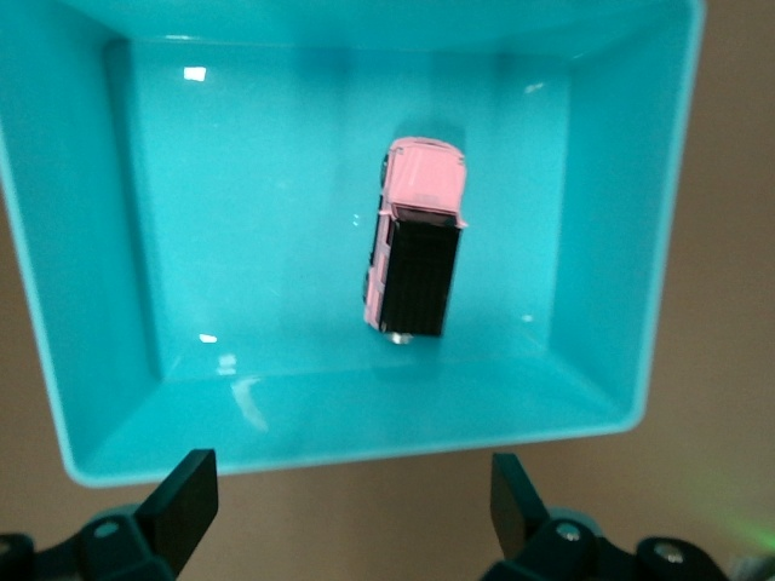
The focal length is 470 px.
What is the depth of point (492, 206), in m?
0.32
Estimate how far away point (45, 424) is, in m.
0.31
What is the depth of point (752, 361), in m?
0.38
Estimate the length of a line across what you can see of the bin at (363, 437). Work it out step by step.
Physical span: about 31.5 cm
Edges: (15, 243), (669, 243)
Span in pixels = 669 - 15 = 654 px
